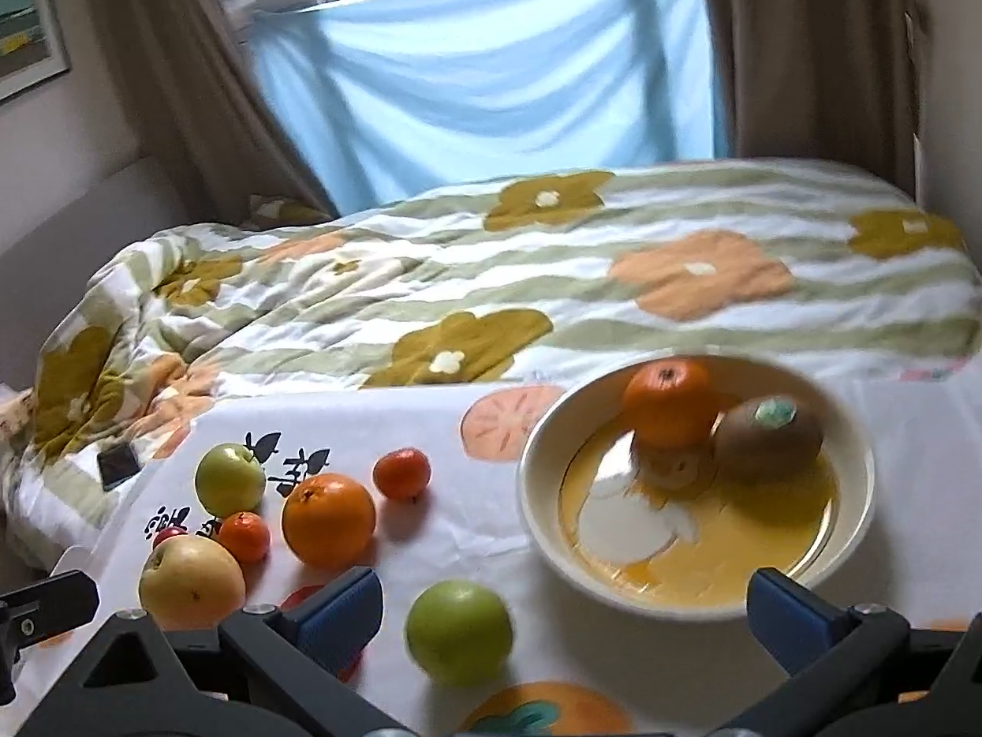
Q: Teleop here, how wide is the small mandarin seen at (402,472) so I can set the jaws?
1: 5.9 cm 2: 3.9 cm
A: 2
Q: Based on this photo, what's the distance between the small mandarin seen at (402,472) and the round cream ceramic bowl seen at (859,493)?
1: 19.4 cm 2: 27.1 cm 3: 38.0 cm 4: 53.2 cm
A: 2
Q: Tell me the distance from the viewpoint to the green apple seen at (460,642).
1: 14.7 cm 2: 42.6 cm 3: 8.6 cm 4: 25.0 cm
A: 4
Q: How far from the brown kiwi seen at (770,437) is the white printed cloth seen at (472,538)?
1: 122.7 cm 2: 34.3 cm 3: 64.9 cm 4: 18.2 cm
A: 4
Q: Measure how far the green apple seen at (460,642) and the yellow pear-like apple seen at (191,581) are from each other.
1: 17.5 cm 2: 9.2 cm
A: 1
